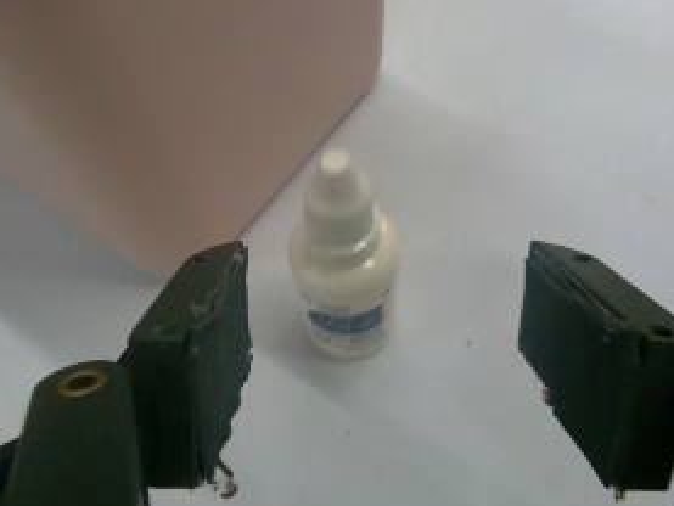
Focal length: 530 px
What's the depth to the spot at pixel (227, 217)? 18.9 cm.
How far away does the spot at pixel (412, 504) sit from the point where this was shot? I'd estimate 15.7 cm.
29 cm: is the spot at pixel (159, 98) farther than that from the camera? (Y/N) N
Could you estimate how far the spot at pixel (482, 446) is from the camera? I'd say 16.4 cm.
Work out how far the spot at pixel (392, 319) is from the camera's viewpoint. It's about 18.6 cm away.
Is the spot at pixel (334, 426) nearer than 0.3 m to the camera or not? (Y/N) Y
